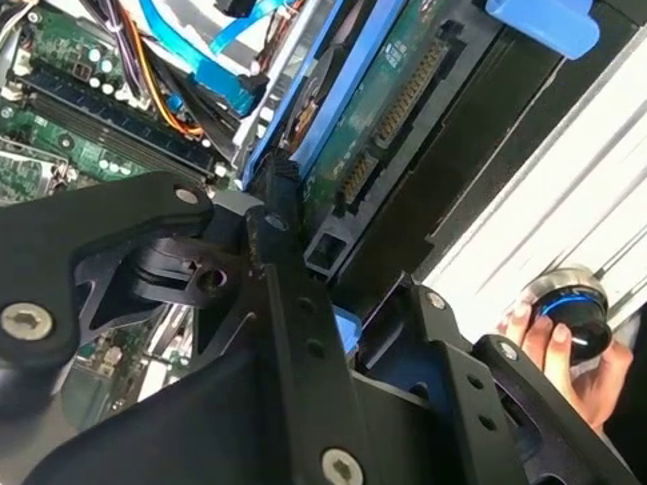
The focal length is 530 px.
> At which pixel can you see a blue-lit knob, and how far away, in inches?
x=570, y=304, 17 in
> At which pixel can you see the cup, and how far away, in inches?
can't see any cup
